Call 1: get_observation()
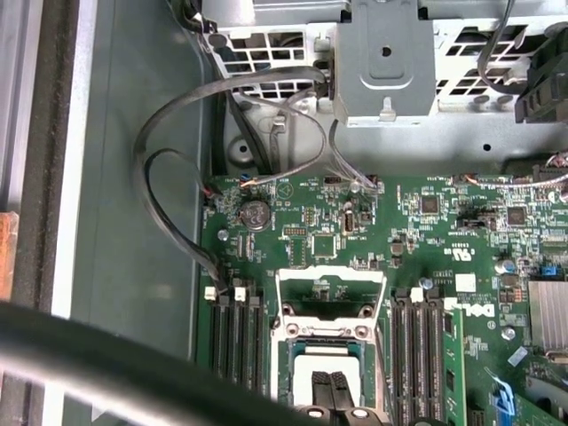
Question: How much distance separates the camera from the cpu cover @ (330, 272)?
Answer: About 24.3 cm

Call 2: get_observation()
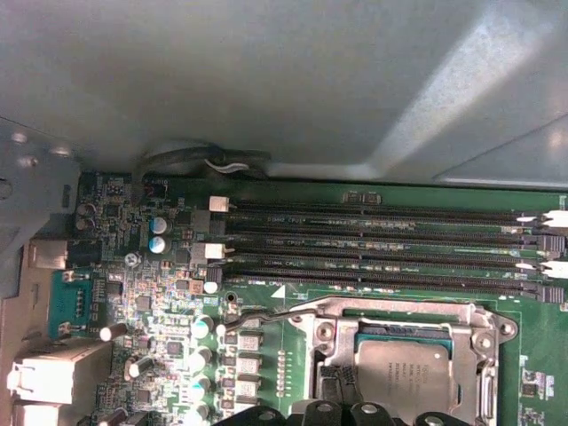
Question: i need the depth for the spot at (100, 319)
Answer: About 17.1 cm

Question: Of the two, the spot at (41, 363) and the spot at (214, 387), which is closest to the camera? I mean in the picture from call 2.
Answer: The spot at (41, 363)

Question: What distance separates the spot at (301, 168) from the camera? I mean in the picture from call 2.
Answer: About 15.9 cm

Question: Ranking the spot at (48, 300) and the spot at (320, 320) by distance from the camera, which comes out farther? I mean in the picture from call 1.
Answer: The spot at (320, 320)

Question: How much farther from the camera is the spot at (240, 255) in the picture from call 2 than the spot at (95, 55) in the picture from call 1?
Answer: 3.1 cm

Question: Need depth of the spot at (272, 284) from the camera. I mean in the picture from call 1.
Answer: About 24.6 cm

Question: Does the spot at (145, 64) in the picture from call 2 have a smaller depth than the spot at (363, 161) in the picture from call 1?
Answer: Yes

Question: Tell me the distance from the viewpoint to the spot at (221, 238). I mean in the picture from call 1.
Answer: About 25.3 cm

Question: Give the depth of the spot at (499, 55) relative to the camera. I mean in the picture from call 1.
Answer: About 20.6 cm

